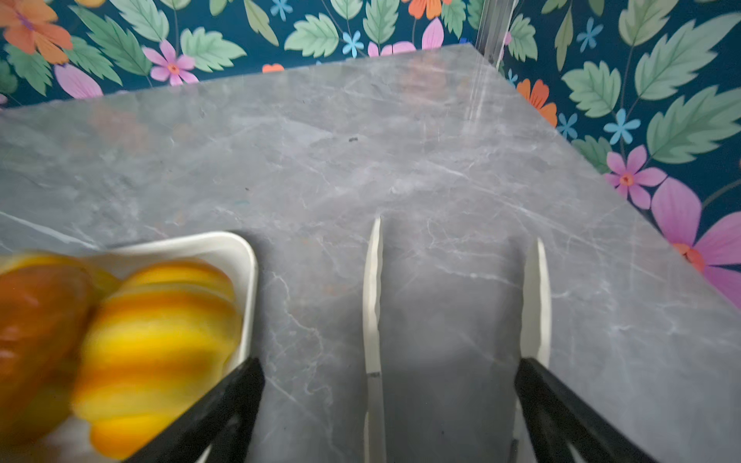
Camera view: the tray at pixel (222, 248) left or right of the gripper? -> Left.
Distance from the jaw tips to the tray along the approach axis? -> Around 0.098 meters.
